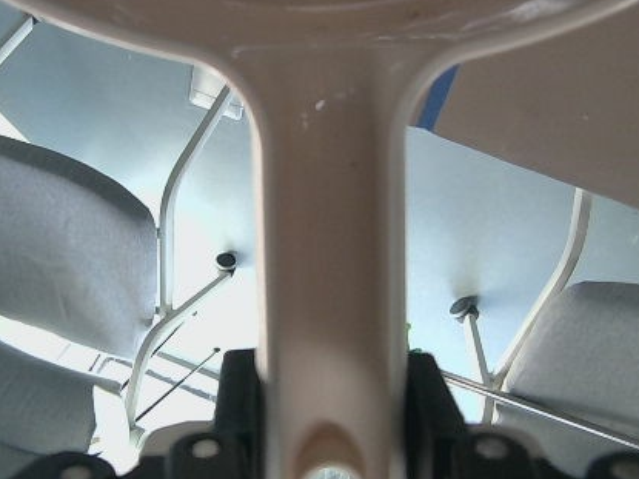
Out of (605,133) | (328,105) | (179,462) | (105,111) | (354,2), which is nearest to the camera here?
(179,462)

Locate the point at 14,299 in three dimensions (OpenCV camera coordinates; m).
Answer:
(-0.693, 0.137, 1.582)

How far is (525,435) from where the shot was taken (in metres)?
0.122

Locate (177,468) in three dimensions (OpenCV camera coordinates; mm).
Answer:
(-21, 35, 107)

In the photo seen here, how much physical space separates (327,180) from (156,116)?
1.676 m

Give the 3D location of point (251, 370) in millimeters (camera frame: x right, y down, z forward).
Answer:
(-14, 28, 150)

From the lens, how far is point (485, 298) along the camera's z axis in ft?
5.569

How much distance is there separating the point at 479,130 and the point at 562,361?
715 mm

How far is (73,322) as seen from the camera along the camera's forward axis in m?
1.593

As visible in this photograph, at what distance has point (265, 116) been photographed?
0.148 meters

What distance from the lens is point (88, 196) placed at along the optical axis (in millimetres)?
1278

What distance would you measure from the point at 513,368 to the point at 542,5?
1024mm

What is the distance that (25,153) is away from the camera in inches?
50.15

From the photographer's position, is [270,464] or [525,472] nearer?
[525,472]

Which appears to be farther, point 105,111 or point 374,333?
point 105,111

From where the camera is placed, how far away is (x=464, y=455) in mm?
113

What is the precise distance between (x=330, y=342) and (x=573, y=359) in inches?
39.52

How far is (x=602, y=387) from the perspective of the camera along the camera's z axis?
1.051 m

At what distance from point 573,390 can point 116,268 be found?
867 millimetres

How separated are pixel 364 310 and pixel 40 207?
1.299 metres

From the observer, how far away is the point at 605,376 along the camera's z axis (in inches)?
41.37

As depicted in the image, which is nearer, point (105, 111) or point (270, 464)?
point (270, 464)

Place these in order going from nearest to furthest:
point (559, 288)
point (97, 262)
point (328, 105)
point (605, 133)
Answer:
point (328, 105)
point (605, 133)
point (559, 288)
point (97, 262)
